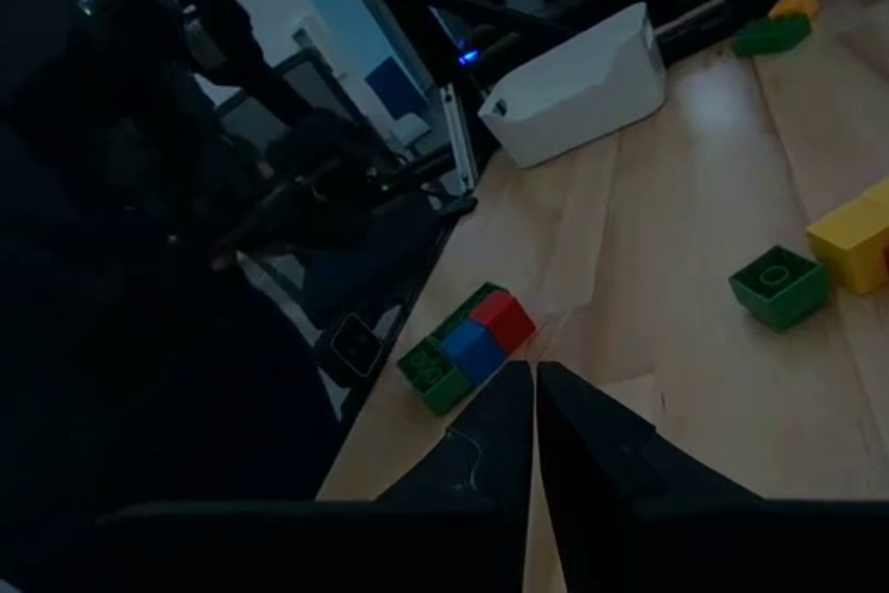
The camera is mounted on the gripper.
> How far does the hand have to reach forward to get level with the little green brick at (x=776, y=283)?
about 16.1 centimetres
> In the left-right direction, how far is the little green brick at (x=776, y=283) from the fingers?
13.3 centimetres right
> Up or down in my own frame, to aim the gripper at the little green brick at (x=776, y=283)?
down
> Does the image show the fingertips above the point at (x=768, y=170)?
no
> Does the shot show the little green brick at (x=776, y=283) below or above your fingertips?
above
